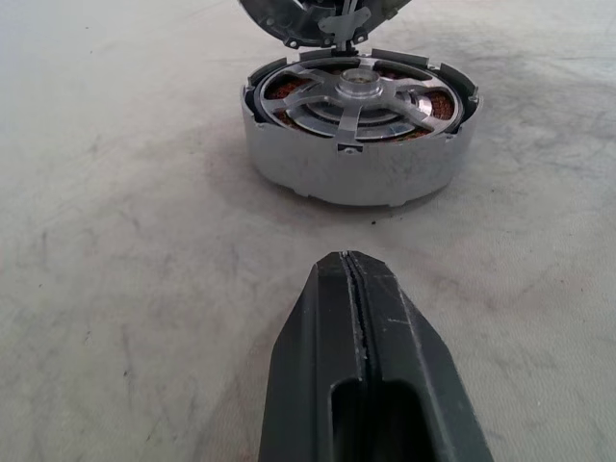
> The point at x=40, y=237 — depth?
12.7 centimeters
> distance camera the spoked rotor at x=358, y=95
13.7 centimeters
> The point at x=127, y=113 vs the point at x=383, y=328, which is nearer the lens?
The point at x=383, y=328
